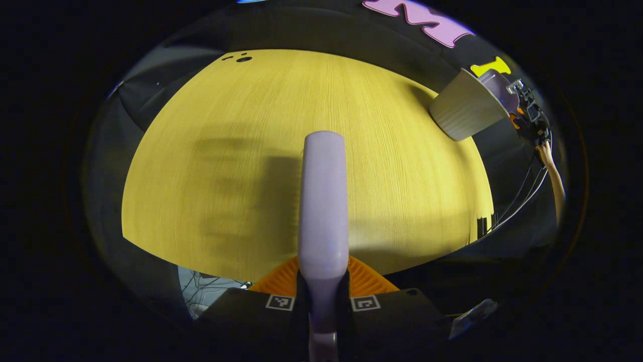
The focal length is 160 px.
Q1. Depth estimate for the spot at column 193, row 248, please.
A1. 156 mm or so.

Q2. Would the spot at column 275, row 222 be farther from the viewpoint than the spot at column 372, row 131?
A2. Nope.

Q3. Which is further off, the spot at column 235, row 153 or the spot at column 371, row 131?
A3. Farther: the spot at column 371, row 131

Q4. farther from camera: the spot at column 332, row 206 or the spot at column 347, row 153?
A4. The spot at column 347, row 153 sits farther back.

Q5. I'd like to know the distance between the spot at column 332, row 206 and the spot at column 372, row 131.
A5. About 235 mm, straight-line.

